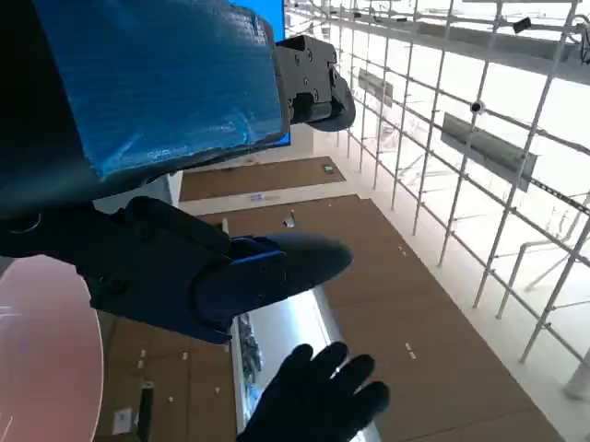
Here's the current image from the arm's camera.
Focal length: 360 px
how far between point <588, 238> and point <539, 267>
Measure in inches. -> The distance is about 21.1 in.
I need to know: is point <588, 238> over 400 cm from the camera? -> No.
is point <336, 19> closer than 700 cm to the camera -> Yes.
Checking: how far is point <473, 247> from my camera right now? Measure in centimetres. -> 320.2 cm, roughly.
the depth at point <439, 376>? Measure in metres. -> Looks like 2.248 m.
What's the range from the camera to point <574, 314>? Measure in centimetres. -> Close to 238.1 cm.
